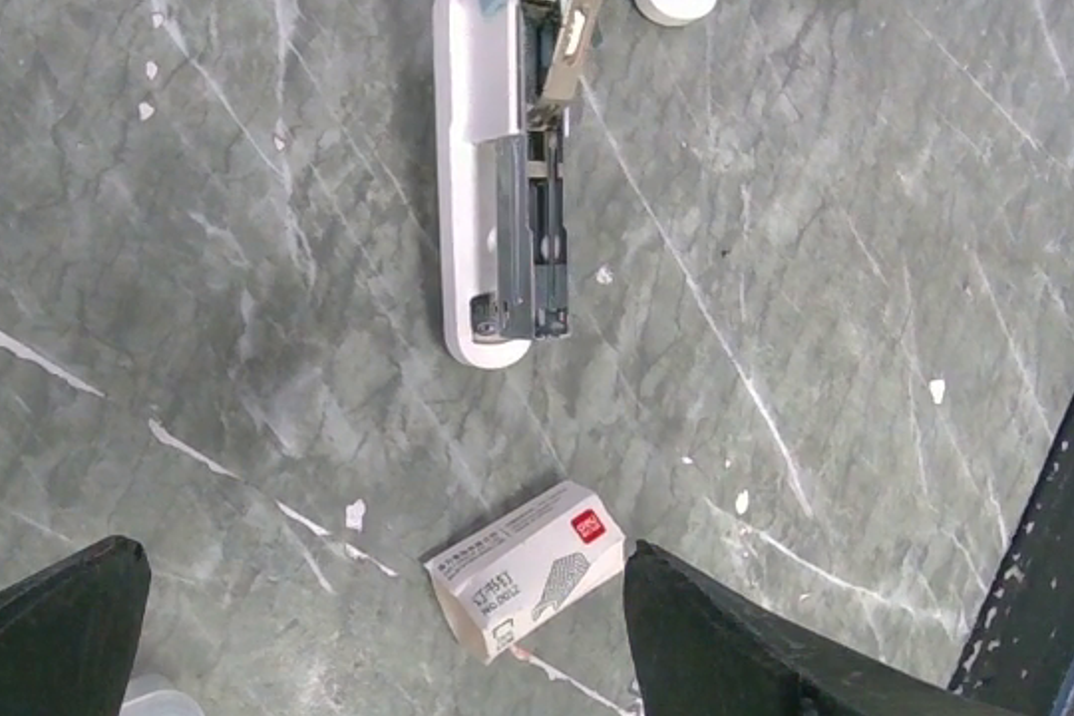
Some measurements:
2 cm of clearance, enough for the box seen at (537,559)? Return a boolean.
false

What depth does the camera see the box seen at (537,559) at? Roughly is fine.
It's roughly 25 cm from the lens.

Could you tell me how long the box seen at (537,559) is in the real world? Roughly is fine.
Roughly 6 cm.

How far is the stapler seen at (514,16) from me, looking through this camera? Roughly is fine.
Looks like 22 cm.

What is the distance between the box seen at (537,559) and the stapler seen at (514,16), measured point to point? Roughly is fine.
Best guess: 15 cm.

